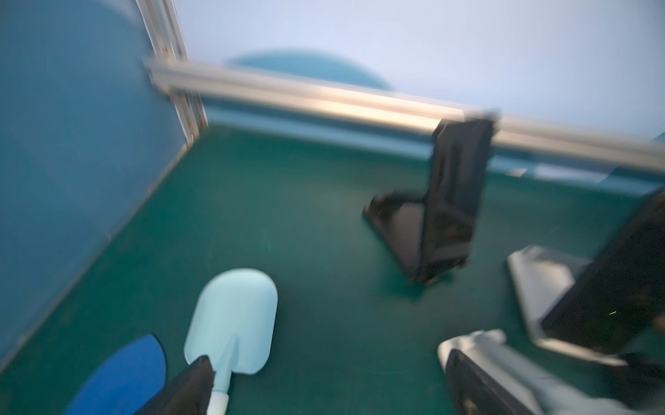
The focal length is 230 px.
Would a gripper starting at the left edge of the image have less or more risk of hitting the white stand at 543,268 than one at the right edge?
Less.
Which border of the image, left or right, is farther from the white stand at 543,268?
Left.
